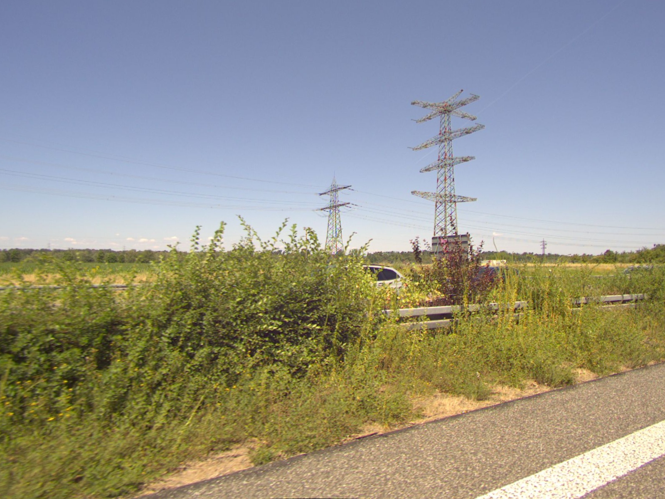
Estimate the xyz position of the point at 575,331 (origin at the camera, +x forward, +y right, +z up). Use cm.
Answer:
(628, 363, -118)

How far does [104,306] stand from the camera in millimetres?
3516

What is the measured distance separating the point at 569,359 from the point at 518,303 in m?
1.78

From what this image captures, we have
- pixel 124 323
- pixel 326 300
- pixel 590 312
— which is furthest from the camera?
pixel 590 312

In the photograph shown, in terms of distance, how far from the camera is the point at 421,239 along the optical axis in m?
7.01

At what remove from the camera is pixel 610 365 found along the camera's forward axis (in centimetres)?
558

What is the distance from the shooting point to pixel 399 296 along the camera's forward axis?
5861mm

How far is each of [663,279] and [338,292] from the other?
9001mm

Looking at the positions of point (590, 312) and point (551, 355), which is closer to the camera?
point (551, 355)

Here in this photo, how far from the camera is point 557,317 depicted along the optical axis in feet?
22.0

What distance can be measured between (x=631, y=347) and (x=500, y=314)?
5.96 feet

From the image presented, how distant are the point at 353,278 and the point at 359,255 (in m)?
0.59

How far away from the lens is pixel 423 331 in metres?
5.31

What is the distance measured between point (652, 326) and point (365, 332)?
19.4 feet

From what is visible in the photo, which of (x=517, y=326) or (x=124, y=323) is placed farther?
(x=517, y=326)

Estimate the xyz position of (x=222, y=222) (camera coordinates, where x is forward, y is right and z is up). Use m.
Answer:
(4.04, -1.10, 0.26)

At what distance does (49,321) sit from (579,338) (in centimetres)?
660

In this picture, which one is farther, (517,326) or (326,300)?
(517,326)

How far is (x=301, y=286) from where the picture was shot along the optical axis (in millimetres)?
4627

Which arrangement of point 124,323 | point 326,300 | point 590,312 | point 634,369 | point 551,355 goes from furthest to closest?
point 590,312 > point 634,369 > point 551,355 > point 326,300 > point 124,323

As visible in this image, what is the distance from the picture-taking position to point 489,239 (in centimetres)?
672

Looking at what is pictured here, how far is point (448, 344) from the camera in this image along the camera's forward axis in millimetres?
4930

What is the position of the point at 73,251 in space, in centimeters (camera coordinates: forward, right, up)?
(336, -218, -2)
